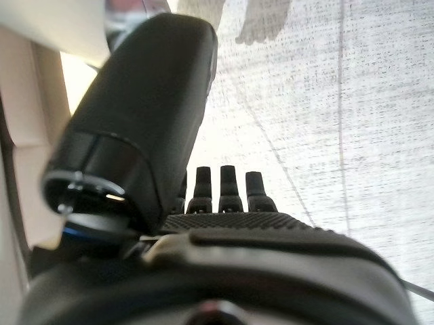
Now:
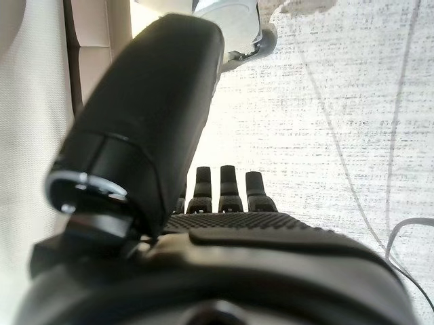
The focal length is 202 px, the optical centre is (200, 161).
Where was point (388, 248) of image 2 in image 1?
hidden
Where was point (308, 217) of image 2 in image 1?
hidden
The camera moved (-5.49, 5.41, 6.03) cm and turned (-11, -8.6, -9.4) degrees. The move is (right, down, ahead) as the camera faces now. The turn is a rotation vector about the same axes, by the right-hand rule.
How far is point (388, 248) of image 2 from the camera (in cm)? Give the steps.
Match in image 1: hidden, so can't triangulate
Depth by eye ~ 70.2 cm
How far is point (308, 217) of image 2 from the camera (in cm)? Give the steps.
Match in image 1: hidden, so can't triangulate
Depth by eye ~ 72.7 cm
